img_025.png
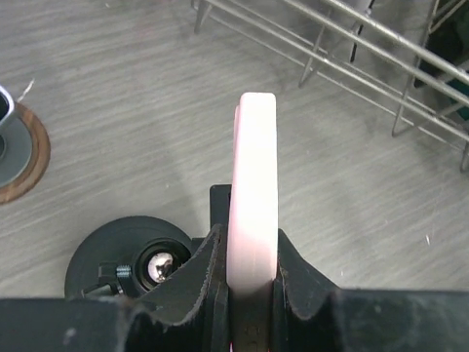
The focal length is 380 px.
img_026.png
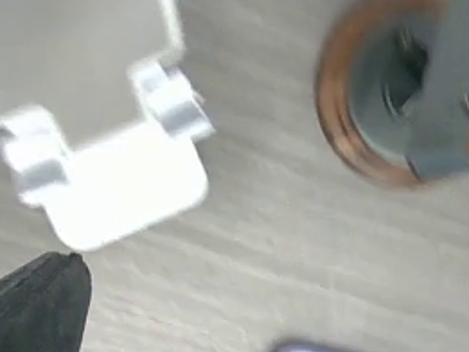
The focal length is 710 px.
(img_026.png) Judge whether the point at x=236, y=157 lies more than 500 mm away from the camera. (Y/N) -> N
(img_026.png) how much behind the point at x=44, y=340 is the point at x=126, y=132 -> 124 mm
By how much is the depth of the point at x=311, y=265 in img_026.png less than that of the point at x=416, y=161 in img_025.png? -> 89 mm
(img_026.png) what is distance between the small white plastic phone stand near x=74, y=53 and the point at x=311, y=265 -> 163 mm
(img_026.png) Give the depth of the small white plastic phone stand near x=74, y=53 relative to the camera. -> 214 mm
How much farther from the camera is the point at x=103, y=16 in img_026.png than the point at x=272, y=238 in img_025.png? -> 106 mm
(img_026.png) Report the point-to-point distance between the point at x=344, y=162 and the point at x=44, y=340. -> 219 mm
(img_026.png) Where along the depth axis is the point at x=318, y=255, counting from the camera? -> 330 mm
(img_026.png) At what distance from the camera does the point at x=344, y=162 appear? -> 327 mm
